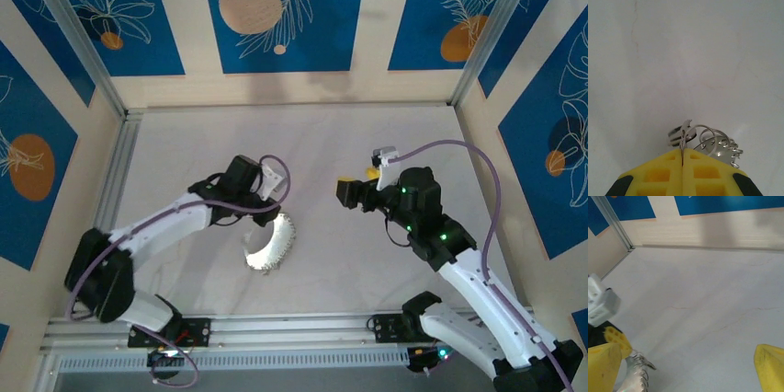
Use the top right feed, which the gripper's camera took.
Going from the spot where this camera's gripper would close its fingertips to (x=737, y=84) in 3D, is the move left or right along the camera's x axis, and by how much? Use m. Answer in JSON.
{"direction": "right", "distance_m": 0.082}

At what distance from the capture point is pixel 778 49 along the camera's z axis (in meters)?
0.284

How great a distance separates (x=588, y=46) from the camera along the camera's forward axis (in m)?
0.200

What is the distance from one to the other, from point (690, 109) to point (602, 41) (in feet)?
0.485

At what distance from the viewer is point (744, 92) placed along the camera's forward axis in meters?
0.251

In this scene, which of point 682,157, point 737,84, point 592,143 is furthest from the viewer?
point 737,84

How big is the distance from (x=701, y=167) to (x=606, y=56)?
0.192 metres

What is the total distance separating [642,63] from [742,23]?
0.601ft

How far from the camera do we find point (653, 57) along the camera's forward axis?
0.725 ft

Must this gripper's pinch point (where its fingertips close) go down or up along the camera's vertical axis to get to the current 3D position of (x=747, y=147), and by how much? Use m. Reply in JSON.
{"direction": "down", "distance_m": 0.038}

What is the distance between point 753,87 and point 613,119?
20.9cm

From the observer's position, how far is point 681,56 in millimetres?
232

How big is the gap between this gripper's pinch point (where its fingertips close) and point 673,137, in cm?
11.2

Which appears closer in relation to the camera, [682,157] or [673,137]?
[682,157]

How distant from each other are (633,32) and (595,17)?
51mm

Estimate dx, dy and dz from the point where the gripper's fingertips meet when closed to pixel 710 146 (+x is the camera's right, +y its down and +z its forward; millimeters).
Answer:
(23, 6, 44)

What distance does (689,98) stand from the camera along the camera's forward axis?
225 mm

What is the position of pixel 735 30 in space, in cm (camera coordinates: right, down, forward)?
(8.2, -11.2, 26.7)

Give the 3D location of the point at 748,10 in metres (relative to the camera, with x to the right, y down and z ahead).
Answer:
(0.109, -0.153, 0.281)

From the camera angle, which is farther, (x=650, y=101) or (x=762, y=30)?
(x=762, y=30)

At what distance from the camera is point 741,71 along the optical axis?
256 mm

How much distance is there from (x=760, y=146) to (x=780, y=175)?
5.4 centimetres

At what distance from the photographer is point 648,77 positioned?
0.704 feet

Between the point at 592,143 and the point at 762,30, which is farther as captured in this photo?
the point at 762,30

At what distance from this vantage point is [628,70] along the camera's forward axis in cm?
20.9

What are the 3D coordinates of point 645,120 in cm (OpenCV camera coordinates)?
(-5.2, 2.9, 20.4)

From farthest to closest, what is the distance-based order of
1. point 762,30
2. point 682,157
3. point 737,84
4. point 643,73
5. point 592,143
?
point 762,30 > point 737,84 > point 643,73 > point 592,143 > point 682,157
